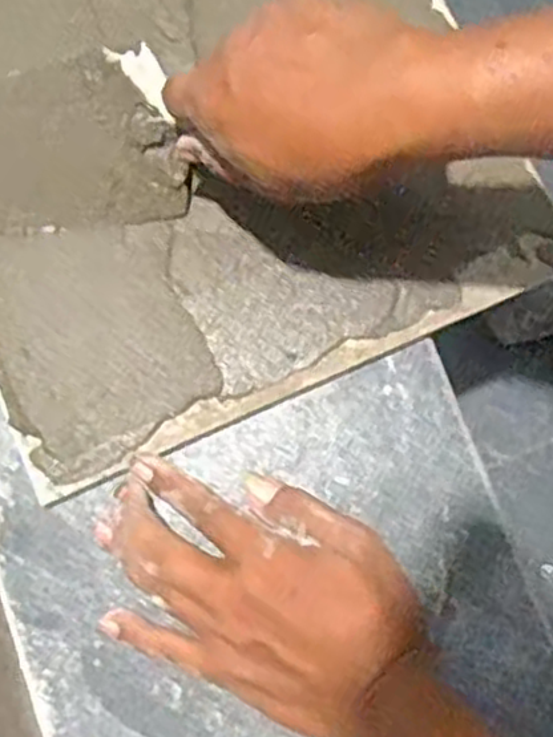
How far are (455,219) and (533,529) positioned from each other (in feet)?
1.002

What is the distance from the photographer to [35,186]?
495 mm

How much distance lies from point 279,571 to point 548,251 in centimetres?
23.5

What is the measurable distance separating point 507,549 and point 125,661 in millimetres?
213

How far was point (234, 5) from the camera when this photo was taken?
1.713ft

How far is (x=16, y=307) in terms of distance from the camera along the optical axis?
49.3 cm

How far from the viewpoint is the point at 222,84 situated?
0.387 meters

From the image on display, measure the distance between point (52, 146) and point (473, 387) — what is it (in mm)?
385

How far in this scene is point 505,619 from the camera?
1.567 ft

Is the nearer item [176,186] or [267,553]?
[267,553]

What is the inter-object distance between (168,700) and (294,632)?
0.088 meters

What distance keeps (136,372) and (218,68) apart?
6.88 inches

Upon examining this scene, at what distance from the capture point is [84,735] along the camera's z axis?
467 mm

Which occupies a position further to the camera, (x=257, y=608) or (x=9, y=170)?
(x=9, y=170)

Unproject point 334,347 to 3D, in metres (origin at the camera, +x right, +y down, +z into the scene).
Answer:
(0.032, -0.012, 0.490)

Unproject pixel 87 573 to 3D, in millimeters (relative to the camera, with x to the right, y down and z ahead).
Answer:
(-101, 109, 483)

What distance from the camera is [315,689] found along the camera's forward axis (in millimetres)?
430

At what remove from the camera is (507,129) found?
32.8 centimetres

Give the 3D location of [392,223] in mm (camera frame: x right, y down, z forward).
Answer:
(66, -82, 494)

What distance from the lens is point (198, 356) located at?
1.606 ft

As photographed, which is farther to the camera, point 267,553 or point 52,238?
point 52,238
